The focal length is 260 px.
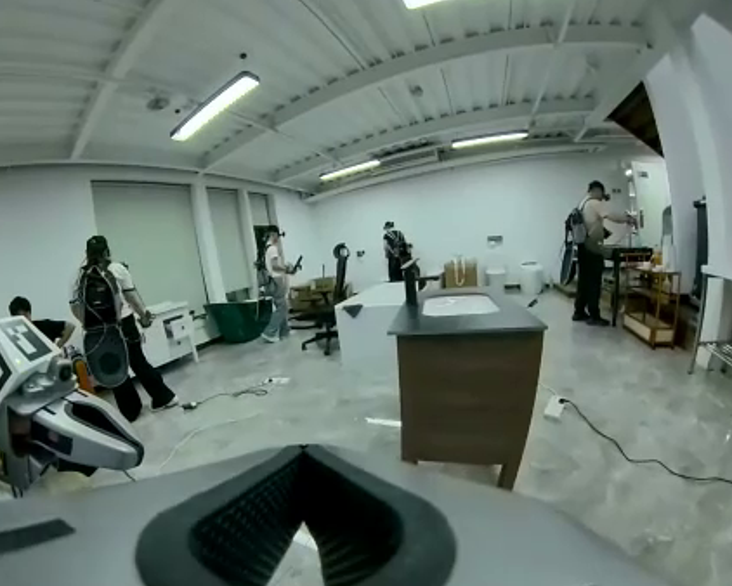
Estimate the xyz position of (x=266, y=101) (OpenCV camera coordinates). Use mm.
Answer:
(-1016, -2203, 2490)

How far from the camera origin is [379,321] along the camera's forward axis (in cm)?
220.9

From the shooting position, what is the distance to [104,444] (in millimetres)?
133

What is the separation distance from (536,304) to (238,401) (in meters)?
4.162

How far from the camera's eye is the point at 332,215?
18.718 ft

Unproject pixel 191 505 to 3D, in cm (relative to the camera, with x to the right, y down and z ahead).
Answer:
(-4.5, 5.9, 4.8)

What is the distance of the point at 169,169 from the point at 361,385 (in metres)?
3.786

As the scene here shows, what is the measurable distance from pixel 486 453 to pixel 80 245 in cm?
380.2

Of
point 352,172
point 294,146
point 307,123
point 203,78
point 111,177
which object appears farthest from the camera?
point 352,172

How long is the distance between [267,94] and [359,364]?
3002mm

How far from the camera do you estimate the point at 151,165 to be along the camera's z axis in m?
2.483

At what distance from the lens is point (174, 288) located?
9.939 ft

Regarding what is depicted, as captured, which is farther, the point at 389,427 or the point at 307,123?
the point at 307,123

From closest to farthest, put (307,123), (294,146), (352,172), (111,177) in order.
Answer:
(111,177) < (307,123) < (294,146) < (352,172)

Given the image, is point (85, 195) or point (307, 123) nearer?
point (85, 195)

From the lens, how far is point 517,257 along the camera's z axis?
15.508 feet

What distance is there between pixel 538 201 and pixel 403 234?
2567 millimetres

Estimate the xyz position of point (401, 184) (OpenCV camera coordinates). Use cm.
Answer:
(74.7, -214.4, 515.1)

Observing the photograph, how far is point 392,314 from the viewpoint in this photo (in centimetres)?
216.4

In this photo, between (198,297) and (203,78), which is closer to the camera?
(203,78)

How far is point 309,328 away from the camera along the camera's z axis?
3.786m

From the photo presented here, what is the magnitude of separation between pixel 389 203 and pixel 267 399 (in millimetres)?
4510

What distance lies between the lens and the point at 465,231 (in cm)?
494.7
